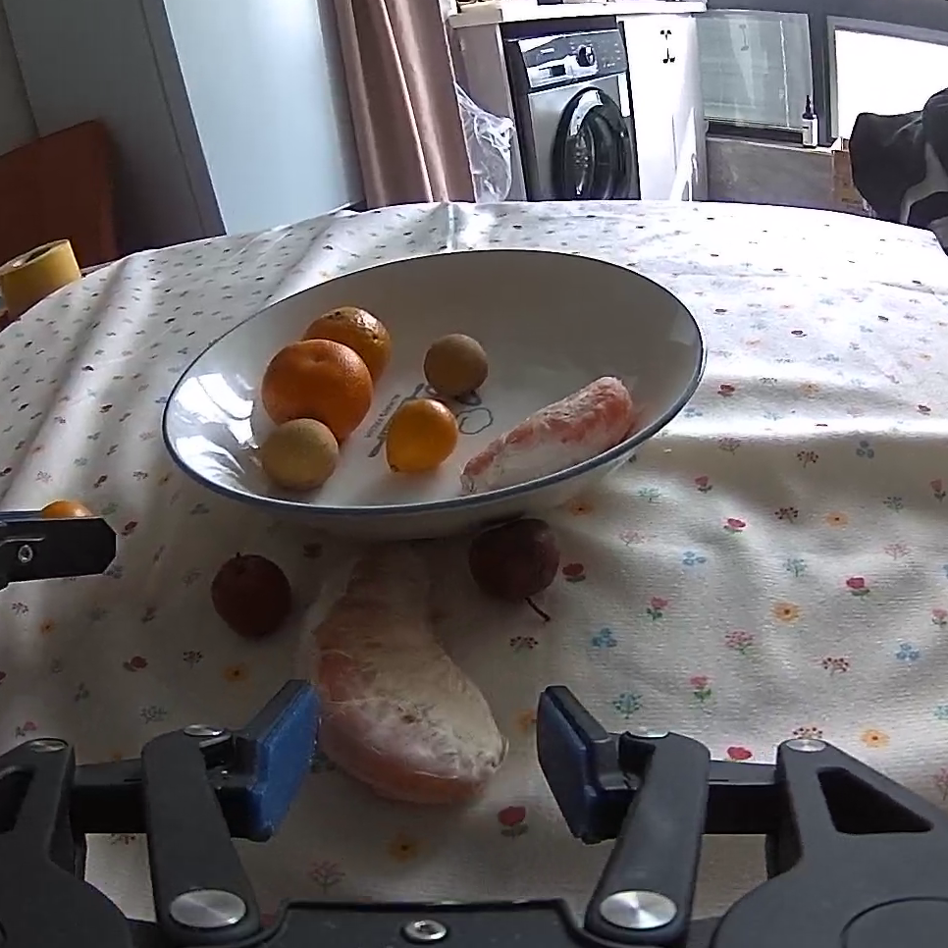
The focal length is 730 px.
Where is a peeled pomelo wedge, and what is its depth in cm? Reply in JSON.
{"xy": [552, 436], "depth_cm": 22.8}
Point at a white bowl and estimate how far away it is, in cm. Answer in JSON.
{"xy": [659, 318], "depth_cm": 27.6}
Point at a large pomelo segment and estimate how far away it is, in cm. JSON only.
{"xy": [404, 701], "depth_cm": 17.3}
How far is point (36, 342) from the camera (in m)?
0.498
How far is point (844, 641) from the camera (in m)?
0.180
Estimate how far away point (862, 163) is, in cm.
92.9
